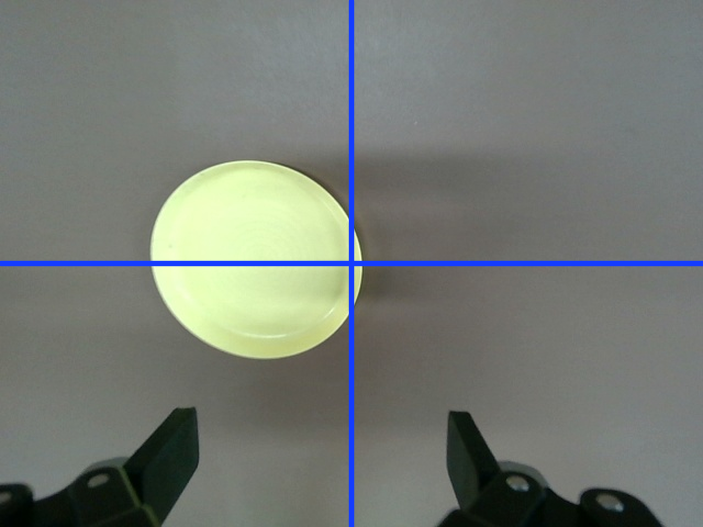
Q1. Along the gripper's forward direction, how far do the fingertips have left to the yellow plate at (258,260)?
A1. 233 mm.

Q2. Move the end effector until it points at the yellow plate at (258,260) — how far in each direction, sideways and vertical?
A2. 75 mm left and 37 mm up.

